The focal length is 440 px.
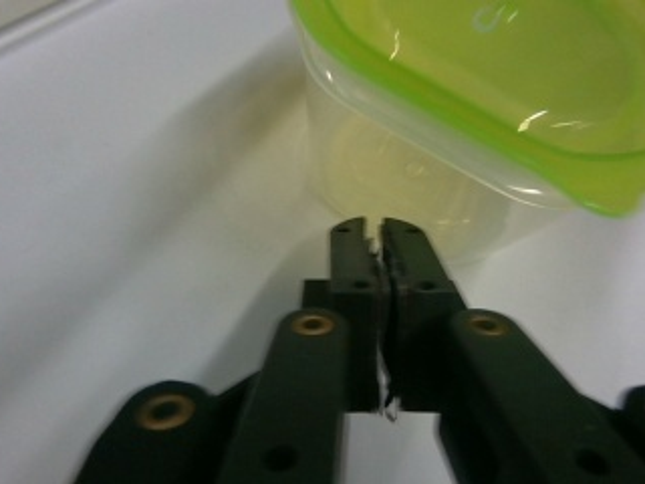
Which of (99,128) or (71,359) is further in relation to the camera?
(99,128)

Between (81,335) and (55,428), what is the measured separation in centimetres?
2.0

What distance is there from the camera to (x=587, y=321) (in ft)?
0.439

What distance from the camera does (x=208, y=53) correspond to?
0.529ft

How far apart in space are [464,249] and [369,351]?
6.9 cm

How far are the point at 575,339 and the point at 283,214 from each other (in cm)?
9.6

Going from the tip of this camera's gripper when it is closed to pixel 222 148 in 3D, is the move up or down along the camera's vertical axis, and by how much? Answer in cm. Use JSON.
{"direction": "up", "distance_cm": 3.7}

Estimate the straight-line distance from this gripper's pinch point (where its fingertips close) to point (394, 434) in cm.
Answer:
4.0

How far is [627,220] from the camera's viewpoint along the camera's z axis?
0.161m

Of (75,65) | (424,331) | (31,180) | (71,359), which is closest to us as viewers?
(424,331)

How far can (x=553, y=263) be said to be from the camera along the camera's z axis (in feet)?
0.470

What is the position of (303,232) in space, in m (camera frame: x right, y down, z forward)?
(-0.006, -0.003, 0.130)

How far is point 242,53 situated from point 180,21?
1.09 inches

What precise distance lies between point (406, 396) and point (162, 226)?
0.080 metres

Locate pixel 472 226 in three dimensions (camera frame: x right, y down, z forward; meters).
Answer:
(0.047, -0.005, 0.137)

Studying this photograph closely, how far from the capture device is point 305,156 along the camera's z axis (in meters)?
0.144

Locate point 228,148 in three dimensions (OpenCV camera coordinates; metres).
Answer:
(-0.030, -0.030, 0.140)

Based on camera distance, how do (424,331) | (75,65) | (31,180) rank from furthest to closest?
(75,65) > (31,180) > (424,331)

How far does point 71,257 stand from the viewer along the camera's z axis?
0.112 m

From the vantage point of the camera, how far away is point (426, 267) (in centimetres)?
8.4

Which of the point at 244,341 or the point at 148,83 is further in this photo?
the point at 148,83

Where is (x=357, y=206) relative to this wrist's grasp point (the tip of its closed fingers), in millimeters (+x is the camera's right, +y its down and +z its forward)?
(-2, -18, 19)

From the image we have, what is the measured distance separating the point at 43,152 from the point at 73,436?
79mm

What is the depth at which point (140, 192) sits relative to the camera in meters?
0.125

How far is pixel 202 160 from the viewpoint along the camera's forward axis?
136mm

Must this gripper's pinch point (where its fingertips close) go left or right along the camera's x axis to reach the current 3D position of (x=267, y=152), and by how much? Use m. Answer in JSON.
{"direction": "left", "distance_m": 0.030}

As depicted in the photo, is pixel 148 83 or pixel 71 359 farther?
pixel 148 83
